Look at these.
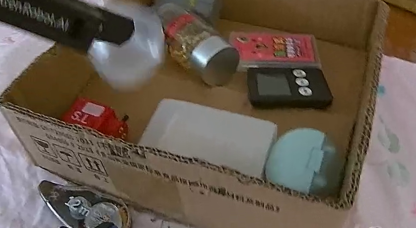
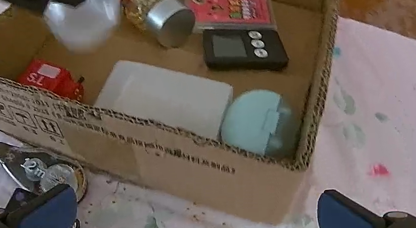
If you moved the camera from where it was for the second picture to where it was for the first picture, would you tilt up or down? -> Up.
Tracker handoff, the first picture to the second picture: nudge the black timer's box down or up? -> Up.
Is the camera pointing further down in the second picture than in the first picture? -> Yes.
